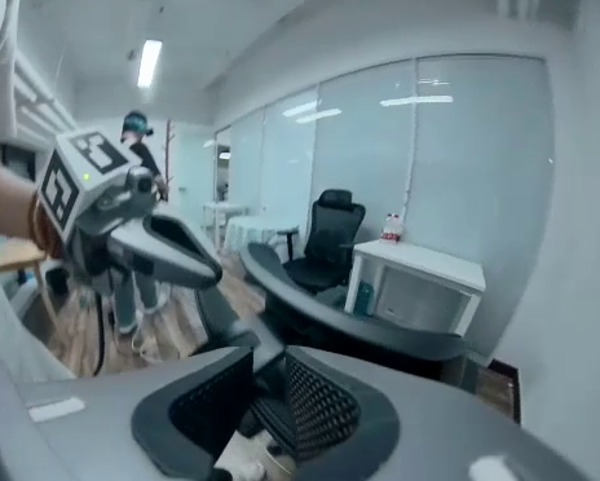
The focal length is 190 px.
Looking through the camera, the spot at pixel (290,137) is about 276.2 cm away.
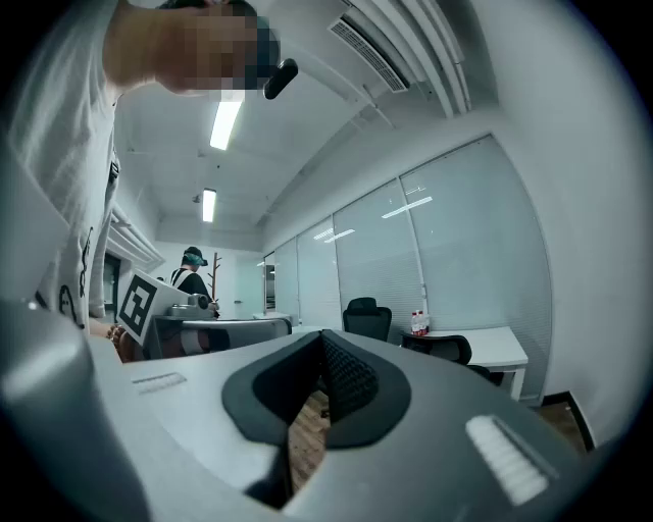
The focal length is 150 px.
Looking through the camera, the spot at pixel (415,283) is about 152.6 cm away.
